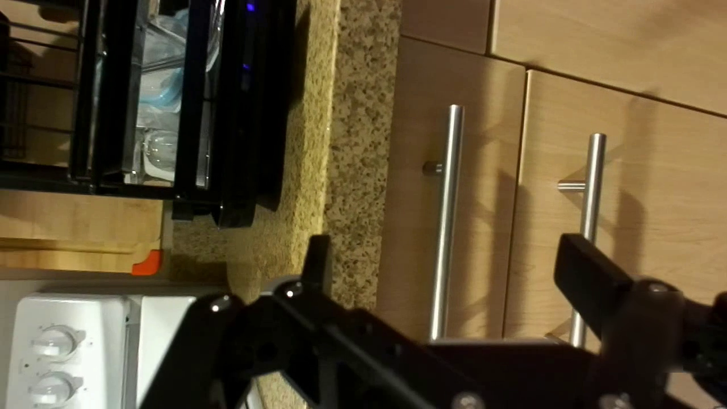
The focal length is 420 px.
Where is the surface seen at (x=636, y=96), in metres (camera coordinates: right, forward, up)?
(0.249, 0.383, 0.100)

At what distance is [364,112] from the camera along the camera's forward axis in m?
0.236

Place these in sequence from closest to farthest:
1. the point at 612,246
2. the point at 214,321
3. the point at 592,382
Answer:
the point at 592,382 → the point at 214,321 → the point at 612,246

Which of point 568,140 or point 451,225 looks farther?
point 568,140

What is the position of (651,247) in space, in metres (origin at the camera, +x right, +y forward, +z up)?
(0.273, 0.401, -0.040)

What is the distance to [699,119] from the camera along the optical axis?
0.422 m

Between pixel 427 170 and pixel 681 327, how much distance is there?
206 millimetres

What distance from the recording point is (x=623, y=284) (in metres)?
0.124

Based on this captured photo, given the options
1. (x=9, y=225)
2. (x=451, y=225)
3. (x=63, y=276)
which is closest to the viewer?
(x=451, y=225)

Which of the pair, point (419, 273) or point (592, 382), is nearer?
point (592, 382)

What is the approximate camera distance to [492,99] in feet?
1.034

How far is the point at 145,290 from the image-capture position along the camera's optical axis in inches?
27.83

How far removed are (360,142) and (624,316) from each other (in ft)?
0.540

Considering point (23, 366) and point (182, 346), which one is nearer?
point (182, 346)

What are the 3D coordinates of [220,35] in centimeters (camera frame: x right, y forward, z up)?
(-11.3, 32.2, 13.1)

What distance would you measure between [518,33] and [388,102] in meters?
0.151

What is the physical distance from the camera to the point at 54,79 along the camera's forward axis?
0.587 meters

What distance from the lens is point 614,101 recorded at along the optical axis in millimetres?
371

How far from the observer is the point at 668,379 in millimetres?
78

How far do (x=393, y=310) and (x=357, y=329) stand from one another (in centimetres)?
20.2

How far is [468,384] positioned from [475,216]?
247 millimetres

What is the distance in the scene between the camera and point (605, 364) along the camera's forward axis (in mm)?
79

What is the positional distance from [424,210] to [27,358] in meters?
0.708
